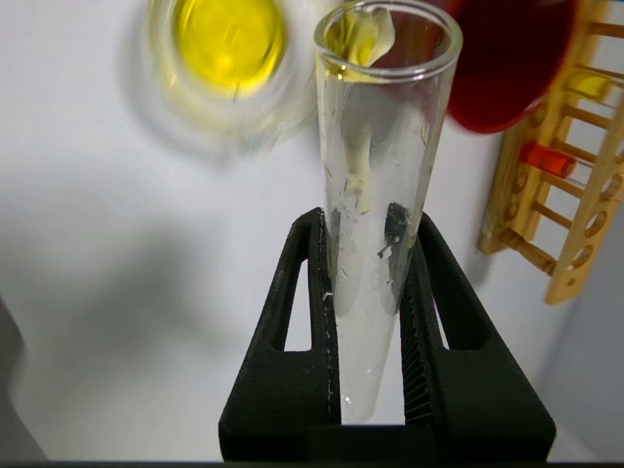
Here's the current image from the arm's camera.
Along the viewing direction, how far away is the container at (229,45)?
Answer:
~8.5 in.
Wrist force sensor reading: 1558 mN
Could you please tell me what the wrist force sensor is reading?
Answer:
The wrist force sensor is reading 1558 mN.
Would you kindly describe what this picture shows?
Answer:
A black gripper holds a clear glass tube above a white surface, with a glass vessel of yellow liquid, a red container and a wooden rack of tubes nearby.
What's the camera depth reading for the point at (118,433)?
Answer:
~12.0 in.
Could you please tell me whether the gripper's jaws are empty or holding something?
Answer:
Holding something
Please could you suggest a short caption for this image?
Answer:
Gripper holding a clear test tube
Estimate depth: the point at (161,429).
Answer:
~12.6 in.
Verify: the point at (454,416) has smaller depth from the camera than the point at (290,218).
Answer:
Yes.
